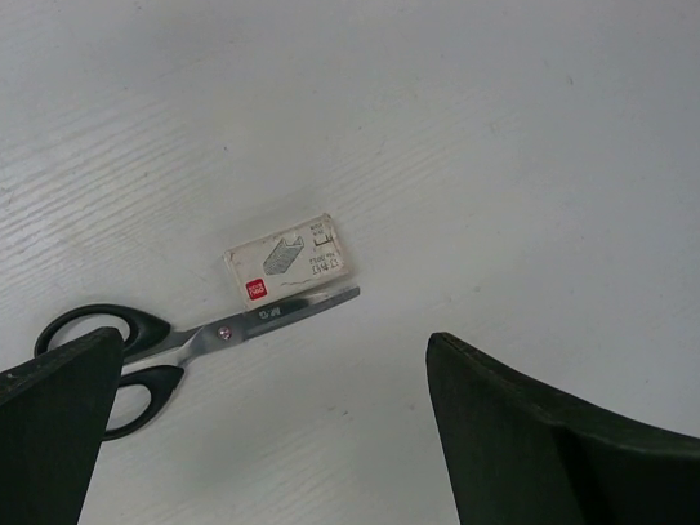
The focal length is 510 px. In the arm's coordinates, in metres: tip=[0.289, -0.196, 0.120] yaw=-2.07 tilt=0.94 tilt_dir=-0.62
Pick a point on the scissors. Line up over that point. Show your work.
Scissors: at (205, 339)
Spot straight below the gripper: (246, 326)
Offset right in the picture ≈ -0.020 m
Offset up in the picture ≈ -0.007 m
Picture right, in the arm's axes = (cos(yaw), sin(yaw)) = (cos(-2.07), sin(-2.07)) = (-0.479, -0.878)
Picture up, in the arm's axes = (-sin(yaw), cos(yaw)) = (0.878, -0.479)
Move = offset right × picture right + offset up × picture up = -0.020 × (-0.479, -0.878) + (-0.007) × (0.878, -0.479) = (0.003, 0.021) m
New position = tip + move = (0.289, -0.196) + (0.003, 0.021) = (0.292, -0.175) m
Distance to move = √(0.003² + 0.021²) = 0.021 m
Lined up before the move (within 0.02 m)? 0.021 ≥ 0.02, so no
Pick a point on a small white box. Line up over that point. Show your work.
Small white box: at (285, 257)
Spot straight below the gripper: (246, 326)
Offset right in the picture ≈ 0.017 m
Offset up in the picture ≈ 0.033 m
Picture right, in the arm's axes = (cos(yaw), sin(yaw)) = (cos(-2.07), sin(-2.07)) = (-0.479, -0.878)
Picture up, in the arm's axes = (-sin(yaw), cos(yaw)) = (0.878, -0.479)
Move = offset right × picture right + offset up × picture up = 0.017 × (-0.479, -0.878) + 0.033 × (0.878, -0.479) = (0.021, -0.031) m
New position = tip + move = (0.289, -0.196) + (0.021, -0.031) = (0.310, -0.227) m
Distance to move = √(0.021² + (-0.031)²) = 0.037 m
Lined up before the move (within 0.02 m)? 0.037 ≥ 0.02, so no
